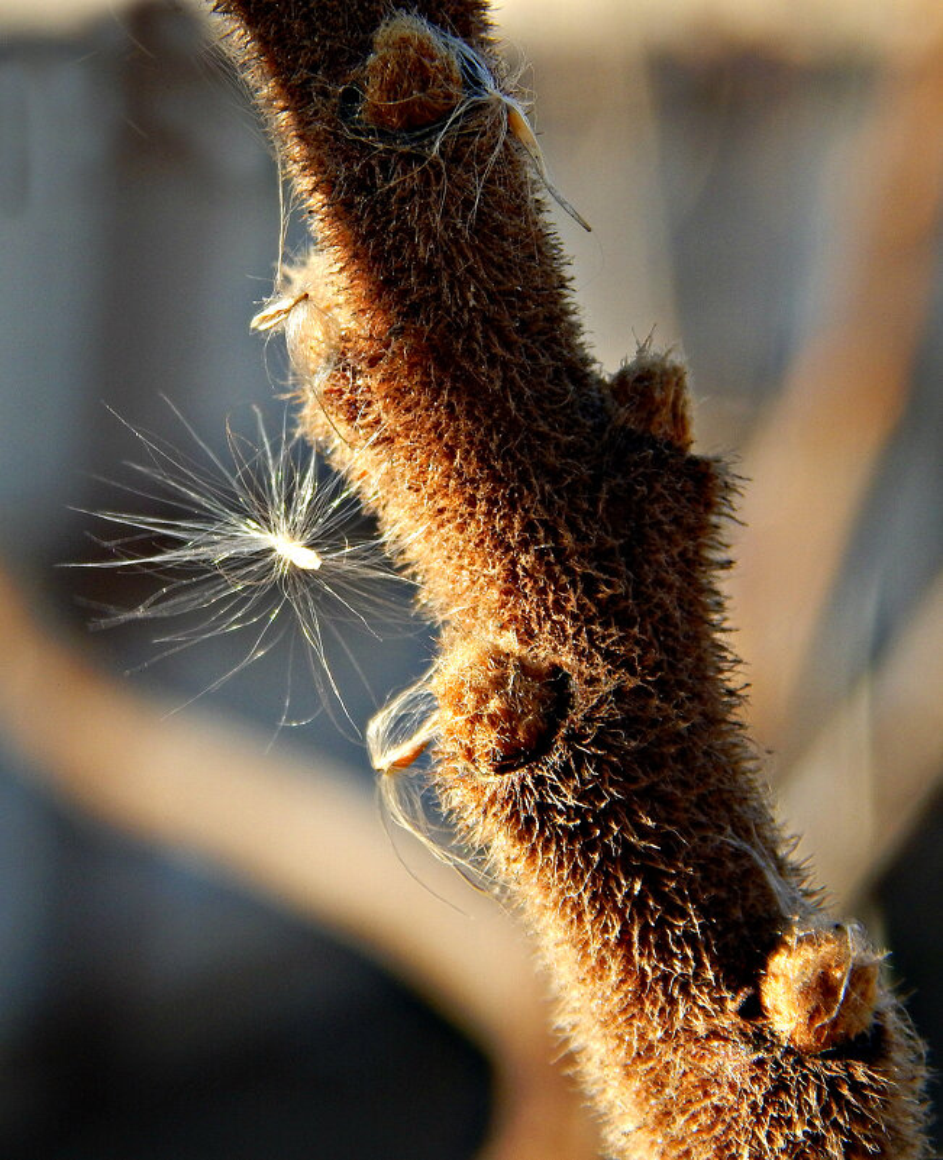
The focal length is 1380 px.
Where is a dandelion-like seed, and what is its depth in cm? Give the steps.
Pixel: (252, 549)
Edge pixels: (122, 485), (388, 619)
Apparent size = sqrt((388 - 122)^2 + (619 - 485)^2) = 298 px
Actual size ≈ 1.3 cm
Distance = focal length * actual size / apparent size = 1380 * 1.3 / 298 = 6.0 cm
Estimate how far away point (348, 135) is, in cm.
4.0
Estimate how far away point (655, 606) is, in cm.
4.1
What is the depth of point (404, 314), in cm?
4.1
